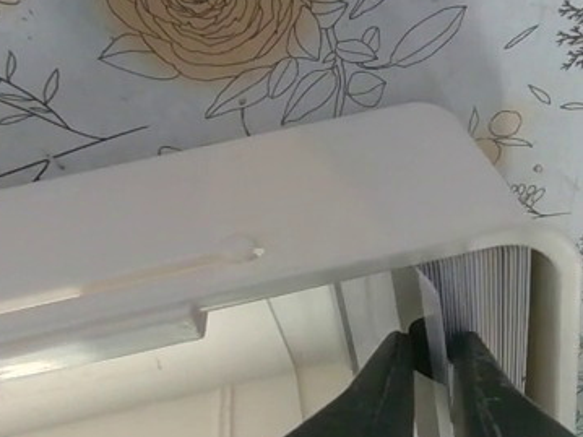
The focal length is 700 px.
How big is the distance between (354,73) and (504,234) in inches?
2.45

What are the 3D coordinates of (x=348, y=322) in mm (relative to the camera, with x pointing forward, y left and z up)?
(202, -17, -30)

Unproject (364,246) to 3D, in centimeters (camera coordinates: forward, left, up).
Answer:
(12.4, -1.3, -0.5)

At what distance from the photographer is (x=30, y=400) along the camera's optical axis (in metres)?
0.218

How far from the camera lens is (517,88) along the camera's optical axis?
169 millimetres

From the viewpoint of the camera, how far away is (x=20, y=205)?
16.7 cm

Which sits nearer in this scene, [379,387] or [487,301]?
[379,387]

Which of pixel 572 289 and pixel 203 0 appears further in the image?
pixel 203 0

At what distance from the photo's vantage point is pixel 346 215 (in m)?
0.134

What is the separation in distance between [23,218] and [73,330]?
4.6cm

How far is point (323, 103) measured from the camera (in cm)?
17.0

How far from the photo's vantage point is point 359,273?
12.3 cm

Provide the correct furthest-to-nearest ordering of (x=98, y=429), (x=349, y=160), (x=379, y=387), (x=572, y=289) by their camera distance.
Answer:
(x=98, y=429) → (x=349, y=160) → (x=572, y=289) → (x=379, y=387)

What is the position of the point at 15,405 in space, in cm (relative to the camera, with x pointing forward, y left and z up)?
(21.8, 7.8, -5.4)

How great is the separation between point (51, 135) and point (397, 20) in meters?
0.082

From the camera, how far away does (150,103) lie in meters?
0.169

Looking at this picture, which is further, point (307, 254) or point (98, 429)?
point (98, 429)

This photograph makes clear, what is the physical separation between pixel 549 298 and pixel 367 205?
40 mm

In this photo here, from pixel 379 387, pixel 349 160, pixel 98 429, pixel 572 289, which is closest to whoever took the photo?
pixel 379 387

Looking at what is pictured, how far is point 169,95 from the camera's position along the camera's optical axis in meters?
0.168

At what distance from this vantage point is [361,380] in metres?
0.112

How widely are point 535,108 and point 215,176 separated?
8.0 centimetres

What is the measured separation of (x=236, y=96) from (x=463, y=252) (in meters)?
0.071
